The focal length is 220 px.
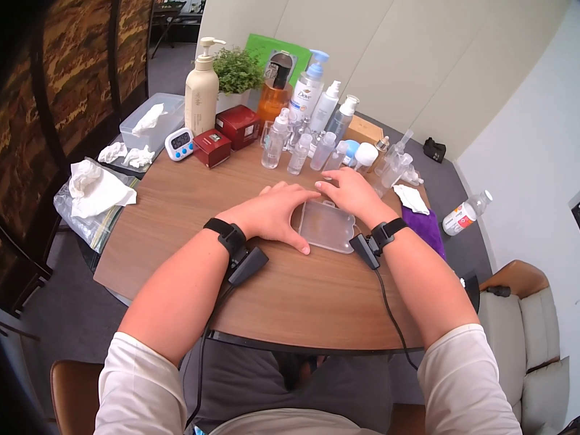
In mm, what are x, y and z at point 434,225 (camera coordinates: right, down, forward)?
(407, 22, 540)

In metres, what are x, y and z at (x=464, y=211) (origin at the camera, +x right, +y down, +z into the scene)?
(0.502, -0.019, 0.505)

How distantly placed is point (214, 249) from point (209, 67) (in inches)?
13.18

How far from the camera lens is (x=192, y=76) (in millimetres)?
346

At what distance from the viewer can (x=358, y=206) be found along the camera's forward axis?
384mm

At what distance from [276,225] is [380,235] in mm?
165

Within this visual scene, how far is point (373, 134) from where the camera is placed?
2.112ft

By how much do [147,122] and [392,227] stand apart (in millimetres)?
544

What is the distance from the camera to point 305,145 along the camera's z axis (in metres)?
0.44

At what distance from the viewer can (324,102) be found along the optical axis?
48.7 cm

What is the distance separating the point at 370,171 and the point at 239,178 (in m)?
0.36

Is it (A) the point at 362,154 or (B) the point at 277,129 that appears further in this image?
(A) the point at 362,154

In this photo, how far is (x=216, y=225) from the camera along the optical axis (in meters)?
0.31

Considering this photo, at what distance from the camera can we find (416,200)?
1.803 ft

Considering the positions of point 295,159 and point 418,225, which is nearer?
point 295,159

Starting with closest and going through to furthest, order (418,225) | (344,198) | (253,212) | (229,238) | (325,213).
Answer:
1. (229,238)
2. (253,212)
3. (344,198)
4. (325,213)
5. (418,225)

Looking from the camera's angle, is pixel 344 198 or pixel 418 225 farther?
pixel 418 225

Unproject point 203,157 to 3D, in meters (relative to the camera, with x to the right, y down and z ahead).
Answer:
(-0.193, -0.129, 0.457)

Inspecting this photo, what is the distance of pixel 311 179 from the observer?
509 millimetres

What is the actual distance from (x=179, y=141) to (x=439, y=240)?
685mm

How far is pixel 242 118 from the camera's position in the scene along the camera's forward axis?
0.53 metres

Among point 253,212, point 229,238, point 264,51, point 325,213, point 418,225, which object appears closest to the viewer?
point 229,238

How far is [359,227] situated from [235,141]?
0.33 meters
